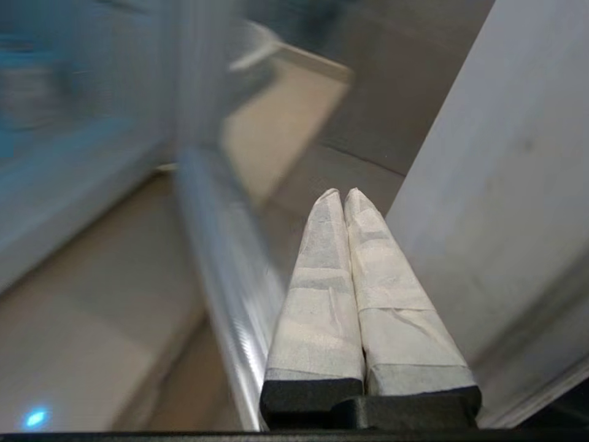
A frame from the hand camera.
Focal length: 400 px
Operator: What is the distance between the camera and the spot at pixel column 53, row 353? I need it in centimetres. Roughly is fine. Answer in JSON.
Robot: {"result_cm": 30}
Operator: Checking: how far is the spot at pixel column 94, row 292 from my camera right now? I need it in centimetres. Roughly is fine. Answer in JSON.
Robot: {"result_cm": 34}
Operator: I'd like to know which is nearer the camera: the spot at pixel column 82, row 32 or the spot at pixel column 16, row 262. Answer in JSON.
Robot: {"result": "spot at pixel column 16, row 262"}
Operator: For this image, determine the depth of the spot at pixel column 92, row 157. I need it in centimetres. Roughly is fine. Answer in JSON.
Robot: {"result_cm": 39}
